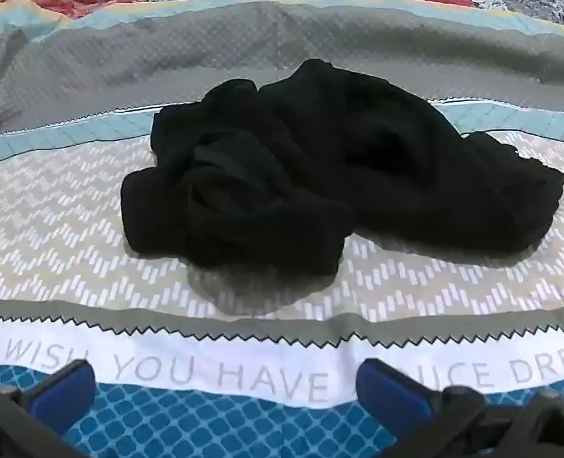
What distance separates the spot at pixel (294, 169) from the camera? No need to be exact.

Estimated at 30 centimetres.

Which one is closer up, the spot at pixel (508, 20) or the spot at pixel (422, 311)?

The spot at pixel (422, 311) is in front.

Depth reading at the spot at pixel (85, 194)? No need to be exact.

About 39 centimetres.

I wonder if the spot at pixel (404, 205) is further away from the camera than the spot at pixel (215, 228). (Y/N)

Y.

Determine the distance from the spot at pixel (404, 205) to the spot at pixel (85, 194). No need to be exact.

Around 30 centimetres.

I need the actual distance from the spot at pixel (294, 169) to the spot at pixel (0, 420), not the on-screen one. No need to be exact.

Straight line: 25 centimetres.

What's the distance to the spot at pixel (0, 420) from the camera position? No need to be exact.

It's roughly 7 centimetres from the lens.

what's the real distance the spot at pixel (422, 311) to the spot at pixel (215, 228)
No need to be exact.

Around 14 centimetres, point to point.

